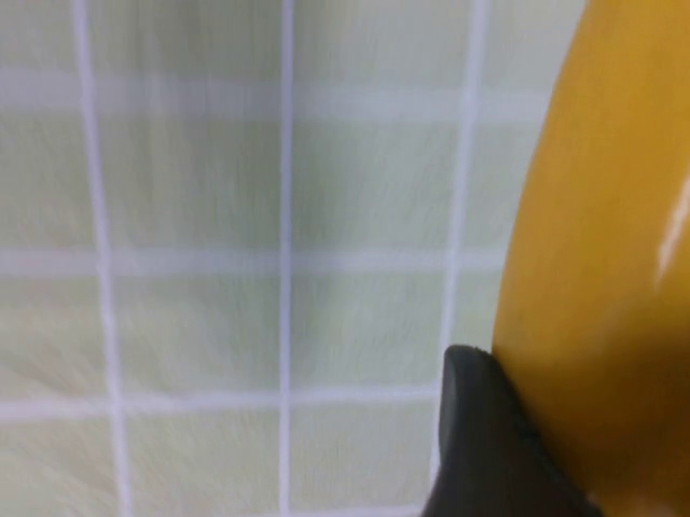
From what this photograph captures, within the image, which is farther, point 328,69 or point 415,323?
point 415,323

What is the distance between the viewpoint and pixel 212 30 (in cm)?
17.6

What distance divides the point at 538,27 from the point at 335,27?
5.8 cm

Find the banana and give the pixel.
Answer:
(604, 259)

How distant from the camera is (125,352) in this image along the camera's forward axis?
7.93 inches

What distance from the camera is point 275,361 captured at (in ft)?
0.682

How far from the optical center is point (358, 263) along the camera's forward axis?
0.663ft

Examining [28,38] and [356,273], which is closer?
[28,38]

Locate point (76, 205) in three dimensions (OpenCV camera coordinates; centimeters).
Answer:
(-7.5, -1.9, 18.7)

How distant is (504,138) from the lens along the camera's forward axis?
197 millimetres

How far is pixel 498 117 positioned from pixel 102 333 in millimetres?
135

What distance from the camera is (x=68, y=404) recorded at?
20.4 cm

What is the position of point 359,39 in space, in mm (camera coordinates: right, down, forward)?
(5, -65, 181)

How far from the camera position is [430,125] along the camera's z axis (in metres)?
0.193

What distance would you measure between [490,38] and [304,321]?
10.0 cm

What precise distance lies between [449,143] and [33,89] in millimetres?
116

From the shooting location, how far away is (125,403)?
20.6cm
